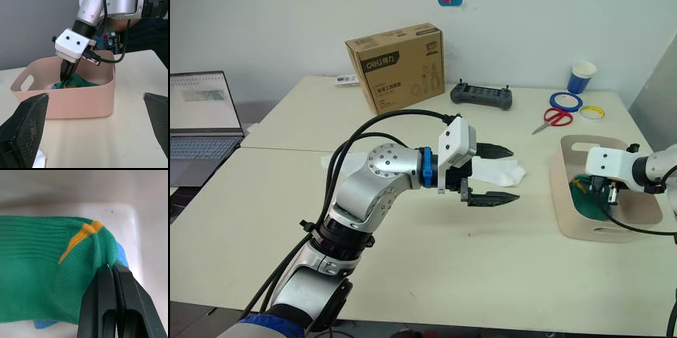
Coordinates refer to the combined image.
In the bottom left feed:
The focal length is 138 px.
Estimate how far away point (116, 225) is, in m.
0.164
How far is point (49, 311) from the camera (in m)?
0.124
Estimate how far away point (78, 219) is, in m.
0.111
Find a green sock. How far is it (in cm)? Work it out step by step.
Location: (33, 274)
Endpoints: (54, 320), (56, 217)
Apparent span = √((56 - 54)² + (320 - 217)²) = 103 px
Physical span ≈ 9.3 cm
Distance from the camera = focal length × physical span / apparent span = 138 × 9.3 / 103 = 12.5 cm
